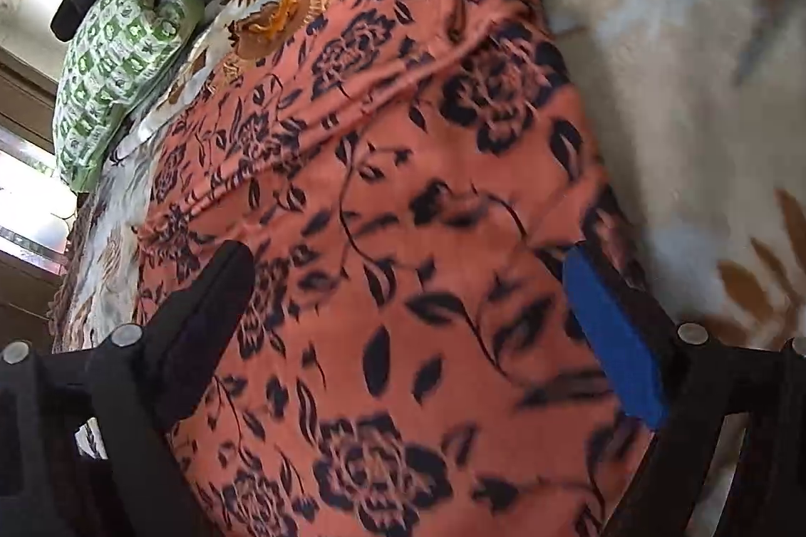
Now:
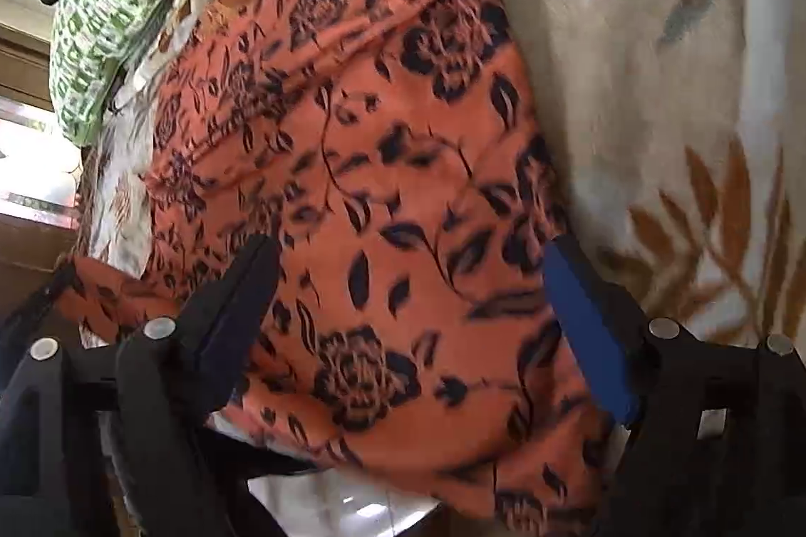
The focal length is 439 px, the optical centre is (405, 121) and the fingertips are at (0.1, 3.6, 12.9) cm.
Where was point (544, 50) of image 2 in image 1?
[608, 92]
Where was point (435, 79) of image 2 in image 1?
[479, 130]
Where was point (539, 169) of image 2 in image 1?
[612, 223]
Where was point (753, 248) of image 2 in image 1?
out of view
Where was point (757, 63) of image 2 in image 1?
out of view
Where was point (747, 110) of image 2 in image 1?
out of view
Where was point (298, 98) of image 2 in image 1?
[315, 153]
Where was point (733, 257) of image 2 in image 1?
out of view
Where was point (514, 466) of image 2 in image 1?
out of view
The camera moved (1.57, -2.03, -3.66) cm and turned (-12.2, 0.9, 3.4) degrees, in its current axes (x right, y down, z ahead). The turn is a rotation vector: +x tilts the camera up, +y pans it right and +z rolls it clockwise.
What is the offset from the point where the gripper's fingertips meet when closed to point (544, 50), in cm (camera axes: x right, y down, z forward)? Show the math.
Same point in image 1: (608, 92)
Lens distortion: large, but it has little effect on this depth
Corrected for the turn = (608, 92) rotated by (12.2, -0.9, -3.4) degrees = (603, -17)
Shift in y = -17 - 50 = -67 px
Pixels from centre = -17 - 121 = -138 px
Depth = (focal length × move down - pixels from centre × move ahead) / shift = (439 × (-2.03) - (-138) × (-3.66)) / (-67) = (-891.17 - 505.08) / (-67) = -1396.25 / (-67) = 20.8 cm
Right of the camera ≈ 7.0 cm
Down from the camera ≈ -3.5 cm
From the fingertips = (right, down, depth) - fingertips = (7.0, -3.5, 20.8) - (0.1, 3.6, 12.9) = (6.9, -7.1, 7.9) cm
Between the fingers? no
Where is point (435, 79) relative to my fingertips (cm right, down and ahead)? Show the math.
Same point in image 1: (479, 130)
Lens distortion: small
Corrected for the turn = (479, 130) rotated by (12.2, -0.9, -3.4) degrees = (471, 31)
Shift in y = 31 - 79 = -48 px
Pixels from centre = 31 - 121 = -90 px
Depth = (focal length × move down - pixels from centre × move ahead) / shift = (439 × (-2.03) - (-90) × (-3.66)) / (-48) = (-891.17 - 329.4) / (-48) = -1220.57 / (-48) = 25.4 cm
Right of the camera = (x - centre x) × depth / focal length = (435 - 405) × 25.4 / 439 = 1.7 cm
Down from the camera = (y - centre y) × depth / focal length = (79 - 121) × 25.4 / 439 = -2.4 cm
From the fingertips = (right, down, depth) - fingertips = (1.7, -2.4, 25.4) - (0.1, 3.6, 12.9) = (1.6, -6.0, 12.5) cm
Between the fingers? no
